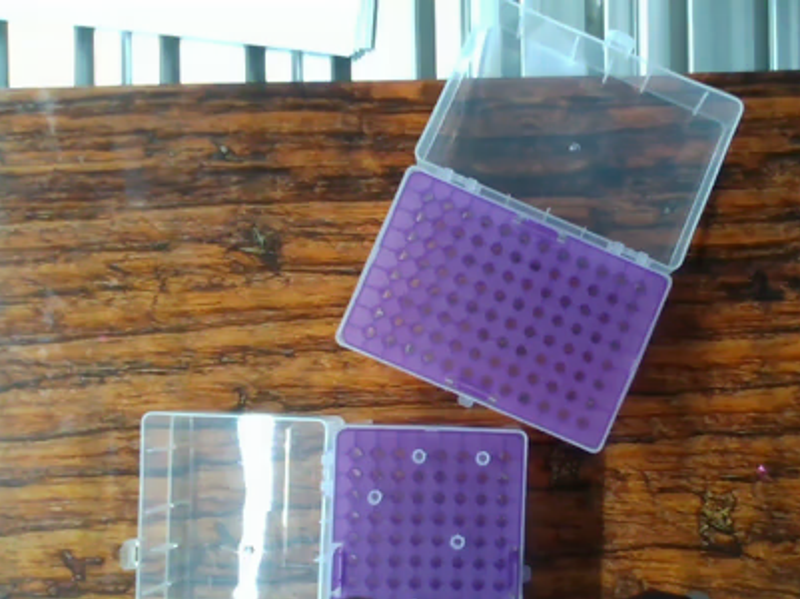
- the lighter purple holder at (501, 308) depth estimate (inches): 14.9
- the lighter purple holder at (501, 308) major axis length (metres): 0.121
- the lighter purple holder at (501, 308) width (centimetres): 7.9
